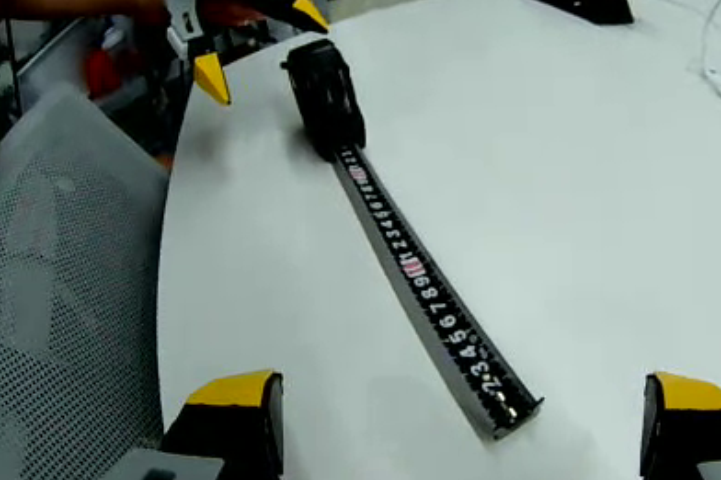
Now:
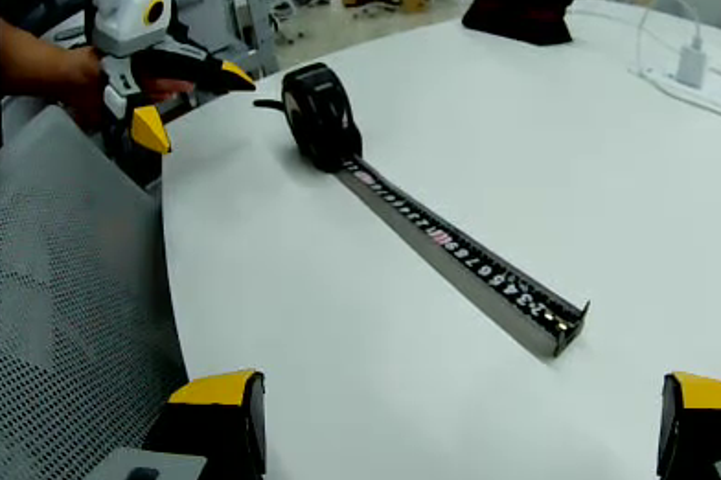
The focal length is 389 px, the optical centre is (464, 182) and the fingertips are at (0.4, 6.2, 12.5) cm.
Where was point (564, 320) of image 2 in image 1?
[516, 405]
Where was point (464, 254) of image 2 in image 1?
[432, 295]
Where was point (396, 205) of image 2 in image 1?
[379, 216]
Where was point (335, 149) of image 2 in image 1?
[334, 138]
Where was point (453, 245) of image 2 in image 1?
[423, 280]
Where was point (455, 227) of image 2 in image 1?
[431, 257]
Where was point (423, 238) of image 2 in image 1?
[395, 265]
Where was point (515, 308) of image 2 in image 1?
[465, 378]
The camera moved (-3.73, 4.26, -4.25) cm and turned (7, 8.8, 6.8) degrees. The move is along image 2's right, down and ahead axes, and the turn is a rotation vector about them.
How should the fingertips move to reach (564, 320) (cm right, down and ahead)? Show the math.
Same point in image 1: (516, 405)
Lens distortion: too large to triangulate
Depth by eye ≈ 17.9 cm
Right of the camera ≈ 4.9 cm
Down from the camera ≈ 6.8 cm
Offset = (right, down, depth) − fingertips = (4.9, 6.8, 17.9) − (0.4, 6.2, 12.5) = (4.5, 0.6, 5.4) cm
Between the fingers? no
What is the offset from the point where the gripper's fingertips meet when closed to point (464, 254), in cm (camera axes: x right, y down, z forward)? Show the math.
Same point in image 1: (432, 295)
Lens distortion: small
Without the rotation = (432, 295) rotated by (-7, -8.8, -6.8) degrees = (385, 359)
Disparity in y = 359 − 254 = 105 px
Pixels from centre = 359 − 182 = 177 px
Depth = (focal length × move down − pixels from centre × move ahead) / disparity = (389 × 4.26 − 177 × (-4.25)) / 105 = (1657.14 − (-752.25)) / 105 = 2409.39 / 105 = 22.9 cm
Right of the camera = (x − centre x) × depth / focal length = (464 − 464) × 22.9 / 389 = 0.0 cm
Down from the camera = (y − centre y) × depth / focal length = (254 − 182) × 22.9 / 389 = 4.2 cm
Offset = (right, down, depth) − fingertips = (0.0, 4.2, 22.9) − (0.4, 6.2, 12.5) = (-0.4, -2.0, 10.4) cm
Between the fingers? no
